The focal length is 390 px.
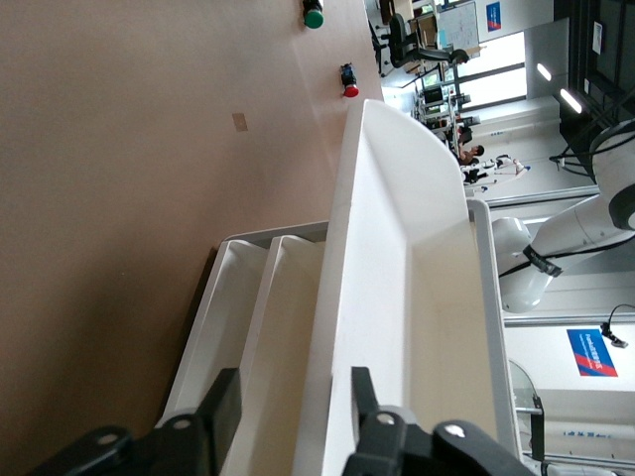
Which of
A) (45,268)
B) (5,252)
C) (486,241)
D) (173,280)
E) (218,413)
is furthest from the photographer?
(173,280)

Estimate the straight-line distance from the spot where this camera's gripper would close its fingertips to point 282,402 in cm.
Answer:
18.9

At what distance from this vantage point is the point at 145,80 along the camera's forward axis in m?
0.365

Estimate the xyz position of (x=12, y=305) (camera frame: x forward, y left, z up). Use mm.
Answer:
(242, 196, -41)

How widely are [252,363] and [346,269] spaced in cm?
18.0

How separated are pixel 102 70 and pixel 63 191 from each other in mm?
117

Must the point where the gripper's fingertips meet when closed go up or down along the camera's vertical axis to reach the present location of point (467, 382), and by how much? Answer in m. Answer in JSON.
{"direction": "down", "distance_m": 0.043}

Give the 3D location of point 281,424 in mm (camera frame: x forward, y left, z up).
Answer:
(325, 33, -155)

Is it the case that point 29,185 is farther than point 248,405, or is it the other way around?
point 248,405

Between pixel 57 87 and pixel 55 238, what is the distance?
114 mm

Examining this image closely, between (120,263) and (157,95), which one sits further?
(157,95)

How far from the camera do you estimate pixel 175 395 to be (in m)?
0.337

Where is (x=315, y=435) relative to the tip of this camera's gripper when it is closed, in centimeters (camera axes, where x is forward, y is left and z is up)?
(-1.6, -0.8, -1.3)

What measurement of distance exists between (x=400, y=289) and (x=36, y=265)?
0.874ft

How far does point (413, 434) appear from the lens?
0.377 feet

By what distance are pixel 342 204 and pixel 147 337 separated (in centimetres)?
23.0

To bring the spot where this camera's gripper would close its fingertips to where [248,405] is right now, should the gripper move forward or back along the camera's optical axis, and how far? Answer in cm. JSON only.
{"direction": "forward", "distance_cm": 15.3}

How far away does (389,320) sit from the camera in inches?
11.05

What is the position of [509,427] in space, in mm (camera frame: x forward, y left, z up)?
(235, -117, -115)

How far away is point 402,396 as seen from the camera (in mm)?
281

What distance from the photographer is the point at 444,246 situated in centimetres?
35.2

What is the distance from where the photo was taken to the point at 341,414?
0.577 ft

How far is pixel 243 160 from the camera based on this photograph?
506mm

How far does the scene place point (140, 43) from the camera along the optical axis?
0.365 meters

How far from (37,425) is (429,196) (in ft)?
1.072

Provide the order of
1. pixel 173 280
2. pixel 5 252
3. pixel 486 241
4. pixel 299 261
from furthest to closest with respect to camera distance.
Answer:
pixel 299 261, pixel 173 280, pixel 486 241, pixel 5 252
